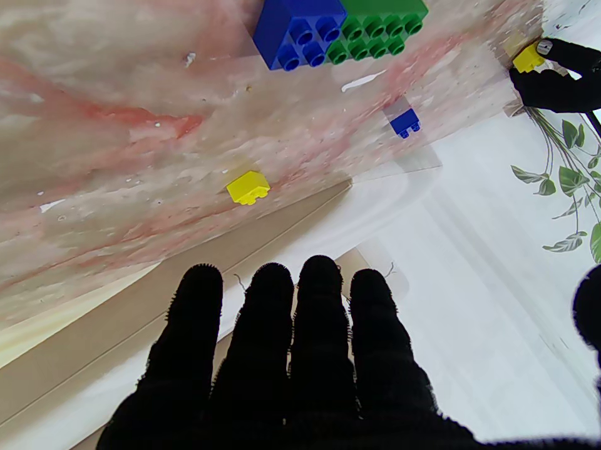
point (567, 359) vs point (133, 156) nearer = Point (133, 156).
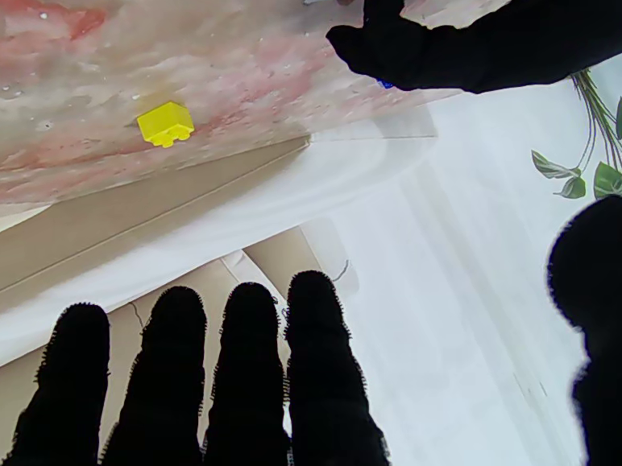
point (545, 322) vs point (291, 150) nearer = Point (291, 150).
